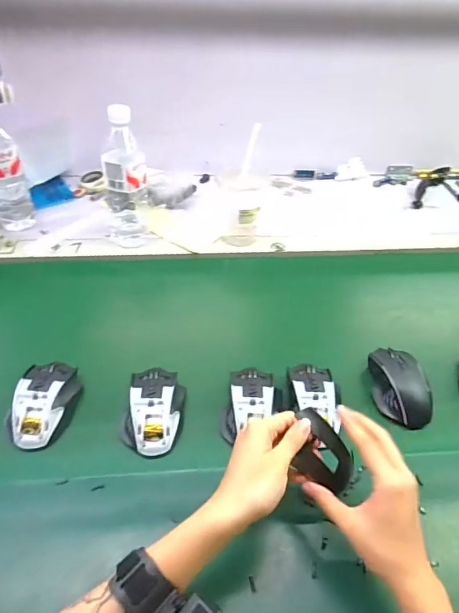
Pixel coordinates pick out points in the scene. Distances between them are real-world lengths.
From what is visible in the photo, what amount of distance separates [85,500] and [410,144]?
38.05 inches

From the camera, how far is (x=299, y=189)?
978 mm

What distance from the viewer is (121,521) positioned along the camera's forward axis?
1.567 feet

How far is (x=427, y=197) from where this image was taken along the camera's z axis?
0.965 metres

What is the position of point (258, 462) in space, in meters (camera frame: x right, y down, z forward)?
(0.025, 0.135, 0.391)

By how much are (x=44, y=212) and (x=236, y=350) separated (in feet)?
1.522

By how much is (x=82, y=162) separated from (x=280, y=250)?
1.478ft

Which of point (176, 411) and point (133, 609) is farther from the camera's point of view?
point (176, 411)

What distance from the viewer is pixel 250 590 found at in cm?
42.8

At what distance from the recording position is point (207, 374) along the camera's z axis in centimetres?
93.1

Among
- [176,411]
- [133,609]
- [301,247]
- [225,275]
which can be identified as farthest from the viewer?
[225,275]

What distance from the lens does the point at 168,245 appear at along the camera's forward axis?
806 millimetres

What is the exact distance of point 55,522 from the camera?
1.566 feet

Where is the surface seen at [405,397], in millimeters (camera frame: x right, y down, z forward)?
(223, 116, 574)

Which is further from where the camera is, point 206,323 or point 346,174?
point 346,174

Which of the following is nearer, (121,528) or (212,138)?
(121,528)

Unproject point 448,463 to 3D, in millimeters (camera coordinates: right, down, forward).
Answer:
(260, 187, 536)

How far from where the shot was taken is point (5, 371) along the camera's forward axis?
69.6 centimetres

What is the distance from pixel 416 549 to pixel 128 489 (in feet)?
0.956

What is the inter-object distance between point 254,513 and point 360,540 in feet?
0.311

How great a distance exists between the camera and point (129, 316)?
34.58 inches

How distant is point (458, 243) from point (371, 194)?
21.2cm

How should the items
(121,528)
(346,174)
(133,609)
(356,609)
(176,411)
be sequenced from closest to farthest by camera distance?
(133,609), (356,609), (121,528), (176,411), (346,174)
